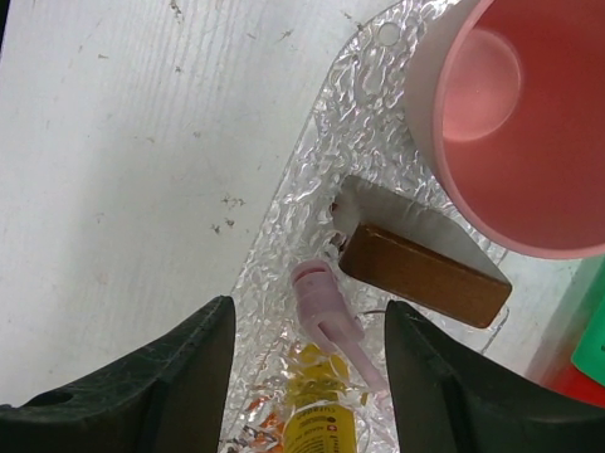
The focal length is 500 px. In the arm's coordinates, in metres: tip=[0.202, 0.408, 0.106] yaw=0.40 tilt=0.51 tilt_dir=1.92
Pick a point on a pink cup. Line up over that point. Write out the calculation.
Pink cup: pixel (564, 91)
Going straight down, the gripper lands at: (304, 217)
Error right in the picture ≈ 0.100 m
Error up in the picture ≈ 0.062 m
Picture right, in the arm's axes = (cos(yaw), sin(yaw)) = (cos(0.40), sin(0.40)) = (0.921, 0.389)
Picture up, in the arm's axes = (-sin(yaw), cos(yaw)) = (-0.389, 0.921)
Move = error right × picture right + error up × picture up = 0.100 × (0.921, 0.389) + 0.062 × (-0.389, 0.921) = (0.068, 0.096) m
Goal = tip + move = (0.202, 0.408) + (0.068, 0.096) = (0.270, 0.504) m
Length of the move = √(0.068² + 0.096²) = 0.118 m
Lined up already (within 0.02 m)? 0.118 ≥ 0.02, so no
